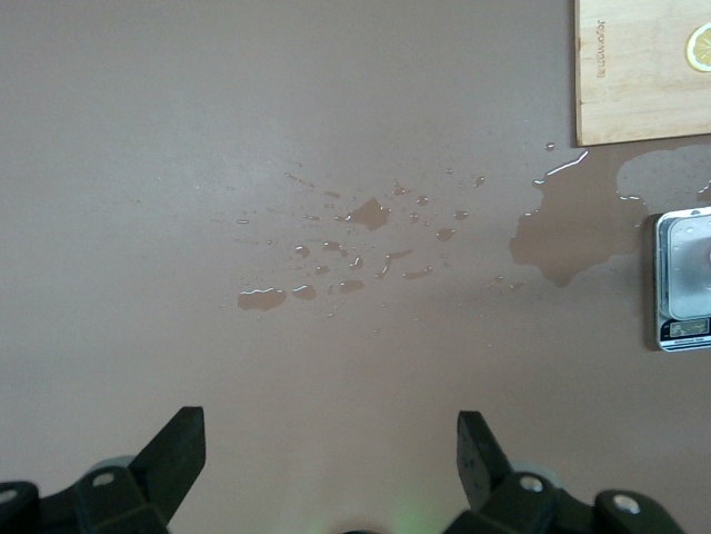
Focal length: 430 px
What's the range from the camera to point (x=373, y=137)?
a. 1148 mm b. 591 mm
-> b. 591 mm
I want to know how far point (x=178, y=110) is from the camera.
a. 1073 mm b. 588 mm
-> b. 588 mm
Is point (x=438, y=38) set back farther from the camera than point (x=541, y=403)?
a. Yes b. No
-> b. No
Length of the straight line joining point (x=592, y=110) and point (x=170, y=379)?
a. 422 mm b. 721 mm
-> b. 721 mm
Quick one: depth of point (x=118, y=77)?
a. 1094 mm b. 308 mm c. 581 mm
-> c. 581 mm
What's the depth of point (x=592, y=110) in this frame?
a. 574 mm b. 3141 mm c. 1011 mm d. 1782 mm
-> a. 574 mm
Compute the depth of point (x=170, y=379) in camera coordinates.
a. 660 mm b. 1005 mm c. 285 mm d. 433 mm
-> a. 660 mm
